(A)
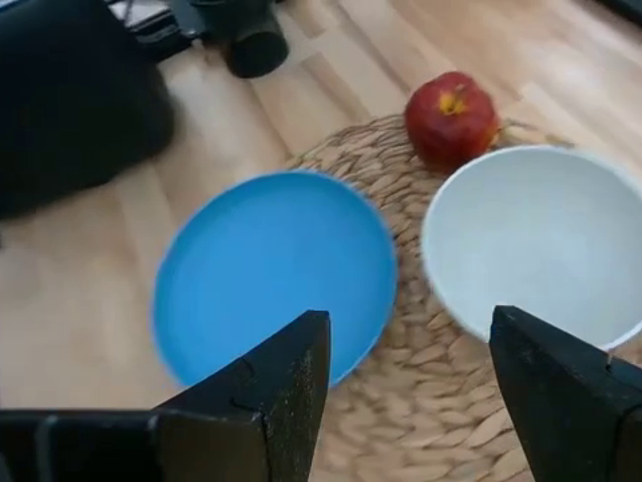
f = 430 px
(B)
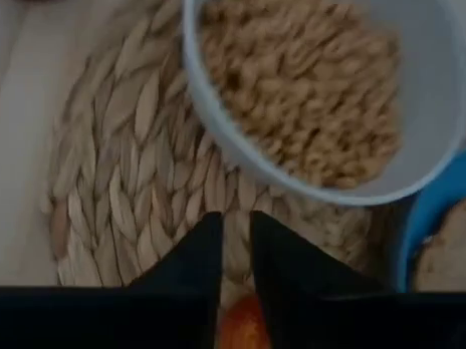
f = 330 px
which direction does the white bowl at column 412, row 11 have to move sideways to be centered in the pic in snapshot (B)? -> left
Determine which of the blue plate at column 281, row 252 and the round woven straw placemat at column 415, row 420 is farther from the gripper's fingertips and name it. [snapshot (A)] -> the blue plate
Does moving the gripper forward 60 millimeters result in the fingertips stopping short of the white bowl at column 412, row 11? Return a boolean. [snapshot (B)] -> true
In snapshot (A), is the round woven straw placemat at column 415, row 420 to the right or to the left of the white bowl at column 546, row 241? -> left
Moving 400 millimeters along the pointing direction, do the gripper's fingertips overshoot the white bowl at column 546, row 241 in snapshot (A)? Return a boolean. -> true
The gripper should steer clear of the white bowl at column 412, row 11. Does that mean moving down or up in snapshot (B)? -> down
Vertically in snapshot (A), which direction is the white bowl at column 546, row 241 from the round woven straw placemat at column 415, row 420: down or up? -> up
